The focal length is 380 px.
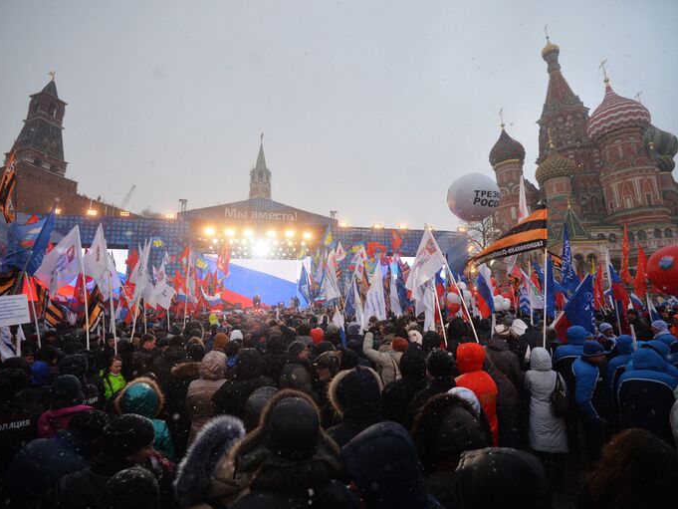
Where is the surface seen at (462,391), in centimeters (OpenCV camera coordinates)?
(108, 121, 334)

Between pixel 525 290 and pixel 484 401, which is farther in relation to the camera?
pixel 525 290

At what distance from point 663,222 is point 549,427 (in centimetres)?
4618

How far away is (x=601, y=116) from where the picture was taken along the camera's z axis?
149 ft

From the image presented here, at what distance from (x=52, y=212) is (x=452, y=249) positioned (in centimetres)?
3304

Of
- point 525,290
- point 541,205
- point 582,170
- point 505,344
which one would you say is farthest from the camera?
point 582,170

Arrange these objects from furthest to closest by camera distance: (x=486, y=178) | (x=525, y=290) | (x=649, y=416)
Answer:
(x=525, y=290), (x=486, y=178), (x=649, y=416)

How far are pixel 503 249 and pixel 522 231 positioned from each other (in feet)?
1.35

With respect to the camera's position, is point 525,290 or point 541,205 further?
point 525,290

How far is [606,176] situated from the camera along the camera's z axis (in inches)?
1669

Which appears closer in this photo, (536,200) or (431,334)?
(431,334)

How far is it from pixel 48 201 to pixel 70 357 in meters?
50.4

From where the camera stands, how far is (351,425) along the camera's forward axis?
2734 millimetres

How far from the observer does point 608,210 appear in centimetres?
4260

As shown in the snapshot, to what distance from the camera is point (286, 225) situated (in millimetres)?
37827

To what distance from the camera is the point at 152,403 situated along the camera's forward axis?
3.01 meters

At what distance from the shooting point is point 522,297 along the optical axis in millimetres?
13495

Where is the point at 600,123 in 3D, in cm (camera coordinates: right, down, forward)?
(3058, -1536, 4497)

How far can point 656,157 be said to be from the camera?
4917 centimetres

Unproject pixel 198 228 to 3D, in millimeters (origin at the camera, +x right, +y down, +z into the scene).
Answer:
(-13582, -2490, 35987)

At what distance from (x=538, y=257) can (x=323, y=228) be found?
20.1 metres

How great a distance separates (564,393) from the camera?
4442mm

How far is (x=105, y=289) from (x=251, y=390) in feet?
30.5
